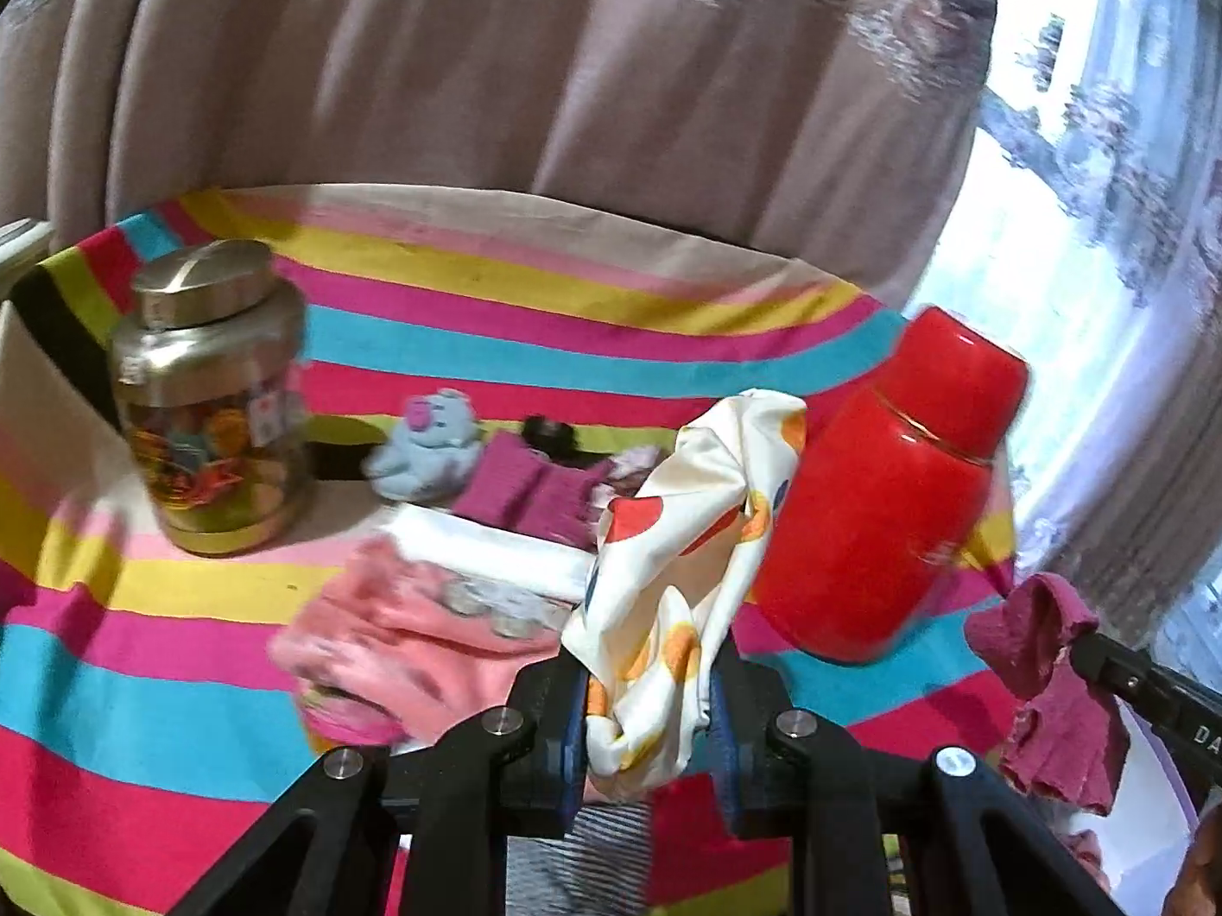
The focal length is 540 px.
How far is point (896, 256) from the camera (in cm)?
62.5
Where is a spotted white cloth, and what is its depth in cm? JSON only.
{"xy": [698, 505], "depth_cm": 11.7}
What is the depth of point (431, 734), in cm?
17.4
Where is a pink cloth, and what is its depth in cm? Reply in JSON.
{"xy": [395, 643], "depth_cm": 21.3}
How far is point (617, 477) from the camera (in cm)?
38.3
